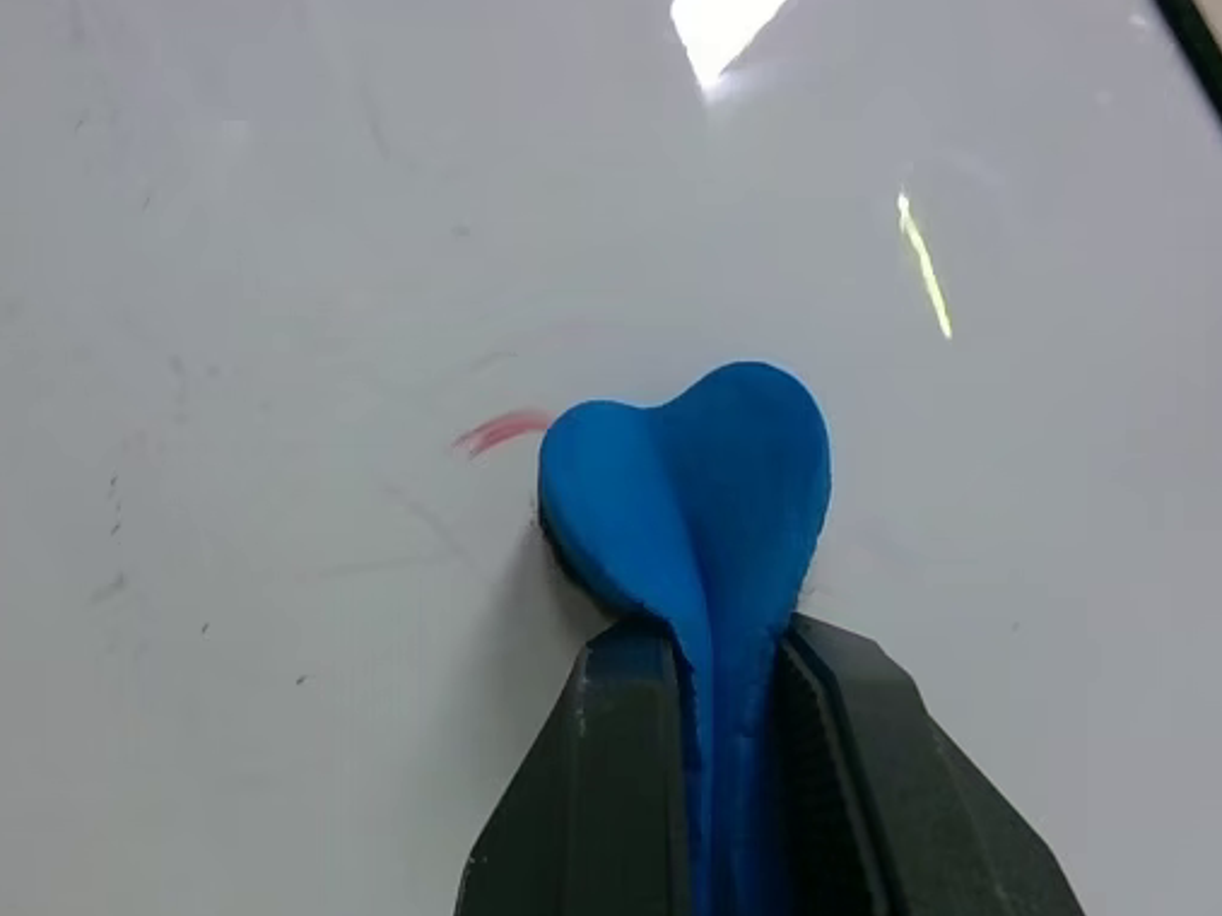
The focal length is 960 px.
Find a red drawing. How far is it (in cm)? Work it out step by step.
Pixel: (497, 432)
Opposite edges: (456, 447), (554, 411)
Size in pixels = √((554 - 456)² + (447 - 411)²) = 104 px
Actual size ≈ 1.3 cm
Depth = focal length × actual size / size in pixels = 960 × 1.3 / 104 = 12.0 cm
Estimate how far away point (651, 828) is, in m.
0.06
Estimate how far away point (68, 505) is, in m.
0.12
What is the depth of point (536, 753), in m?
0.07
